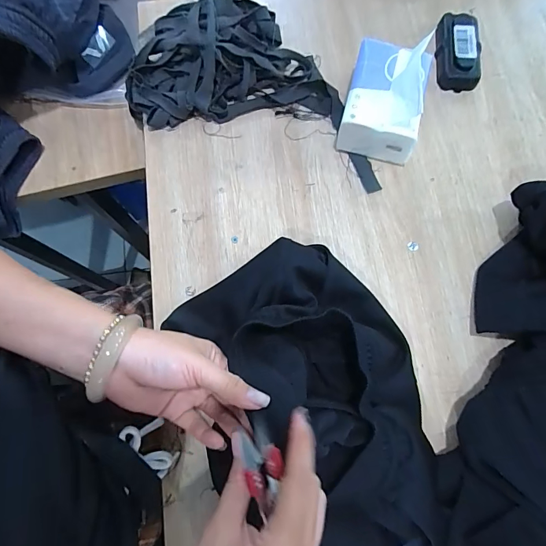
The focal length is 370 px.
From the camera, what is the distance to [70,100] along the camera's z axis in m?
0.53

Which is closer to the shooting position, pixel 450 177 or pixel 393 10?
pixel 450 177

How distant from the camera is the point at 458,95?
48.4 centimetres

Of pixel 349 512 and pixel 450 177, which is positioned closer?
pixel 349 512

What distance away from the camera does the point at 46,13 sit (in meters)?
0.42

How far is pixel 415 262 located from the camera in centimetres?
42.6

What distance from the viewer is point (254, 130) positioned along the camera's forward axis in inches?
18.61

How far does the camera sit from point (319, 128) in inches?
18.43

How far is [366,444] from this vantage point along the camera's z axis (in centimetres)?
32.0

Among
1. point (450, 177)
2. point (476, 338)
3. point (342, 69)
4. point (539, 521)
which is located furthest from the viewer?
point (342, 69)

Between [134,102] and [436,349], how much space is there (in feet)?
1.53

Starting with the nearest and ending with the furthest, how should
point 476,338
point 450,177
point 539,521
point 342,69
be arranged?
point 539,521 < point 476,338 < point 450,177 < point 342,69

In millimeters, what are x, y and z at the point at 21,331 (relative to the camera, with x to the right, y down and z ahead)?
(-185, 43, 276)

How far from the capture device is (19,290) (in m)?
0.28

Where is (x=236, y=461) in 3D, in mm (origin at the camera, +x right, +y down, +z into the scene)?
(-26, 133, 263)

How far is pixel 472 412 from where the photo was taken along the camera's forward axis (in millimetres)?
352

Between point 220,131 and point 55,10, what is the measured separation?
0.752ft

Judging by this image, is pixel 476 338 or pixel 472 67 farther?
pixel 472 67

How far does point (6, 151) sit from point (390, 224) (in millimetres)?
495

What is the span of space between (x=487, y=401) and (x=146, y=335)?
0.31 metres

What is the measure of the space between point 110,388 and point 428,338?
0.32 m

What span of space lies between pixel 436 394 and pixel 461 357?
0.162 ft

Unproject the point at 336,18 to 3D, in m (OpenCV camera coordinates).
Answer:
(0.087, -0.349, 0.512)
